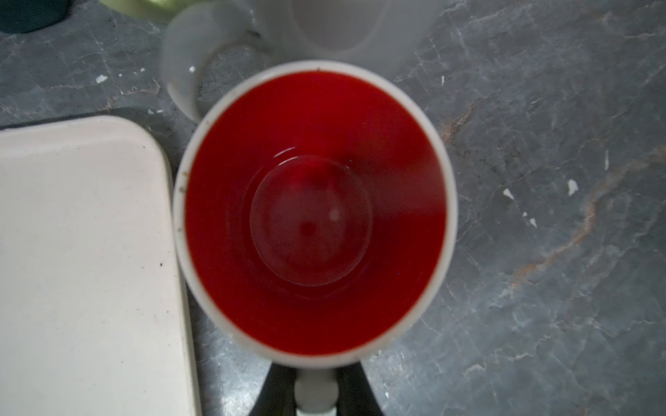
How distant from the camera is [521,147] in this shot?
163 millimetres

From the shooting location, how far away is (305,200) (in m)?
0.14

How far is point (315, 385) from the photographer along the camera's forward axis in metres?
0.07

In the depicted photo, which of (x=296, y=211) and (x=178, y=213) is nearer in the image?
(x=178, y=213)

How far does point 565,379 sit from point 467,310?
0.243 feet

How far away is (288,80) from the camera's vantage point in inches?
2.92

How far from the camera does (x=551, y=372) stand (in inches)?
5.89

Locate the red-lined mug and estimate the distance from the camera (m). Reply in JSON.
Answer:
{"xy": [313, 209], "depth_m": 0.136}

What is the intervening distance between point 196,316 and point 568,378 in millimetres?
237

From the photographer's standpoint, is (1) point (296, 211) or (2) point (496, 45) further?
(2) point (496, 45)

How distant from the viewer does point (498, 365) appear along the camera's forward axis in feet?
0.49

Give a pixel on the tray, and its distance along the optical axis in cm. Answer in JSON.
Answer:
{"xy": [82, 252], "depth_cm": 13.8}

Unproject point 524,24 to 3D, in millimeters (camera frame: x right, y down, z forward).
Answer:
(152, -126, 172)

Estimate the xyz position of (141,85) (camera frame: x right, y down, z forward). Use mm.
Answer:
(-114, -75, 152)

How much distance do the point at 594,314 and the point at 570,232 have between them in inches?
2.03

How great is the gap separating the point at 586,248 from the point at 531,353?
0.08 m

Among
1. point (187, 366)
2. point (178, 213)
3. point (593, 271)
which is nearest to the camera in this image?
point (178, 213)

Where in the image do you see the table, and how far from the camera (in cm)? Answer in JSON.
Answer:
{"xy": [540, 180], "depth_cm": 16.1}

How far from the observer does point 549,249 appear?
157 millimetres

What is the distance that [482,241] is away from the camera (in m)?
0.15
